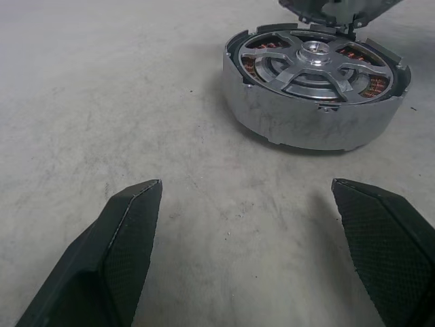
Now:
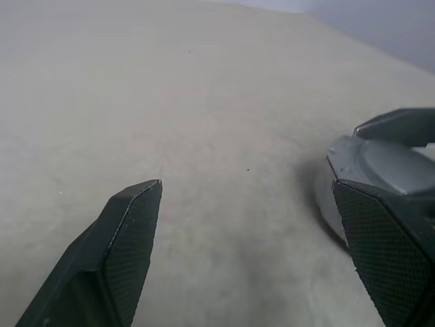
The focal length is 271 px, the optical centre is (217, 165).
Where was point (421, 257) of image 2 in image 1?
on the gripper
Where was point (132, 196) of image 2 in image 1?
on the gripper
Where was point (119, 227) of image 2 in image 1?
on the gripper
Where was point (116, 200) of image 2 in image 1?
on the gripper
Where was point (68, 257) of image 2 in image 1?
on the gripper
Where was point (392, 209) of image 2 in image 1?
on the gripper
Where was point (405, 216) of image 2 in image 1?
on the gripper
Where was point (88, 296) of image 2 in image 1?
on the gripper
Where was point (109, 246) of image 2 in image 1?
on the gripper
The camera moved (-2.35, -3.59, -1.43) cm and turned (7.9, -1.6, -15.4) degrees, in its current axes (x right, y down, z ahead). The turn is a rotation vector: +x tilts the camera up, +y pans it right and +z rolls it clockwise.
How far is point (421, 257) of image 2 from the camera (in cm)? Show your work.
In image 1: it moves with the camera, so can't triangulate
Depth by eye ~ 5.9 cm
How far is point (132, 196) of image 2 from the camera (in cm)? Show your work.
In image 1: it moves with the camera, so can't triangulate
Depth by eye ~ 7.6 cm
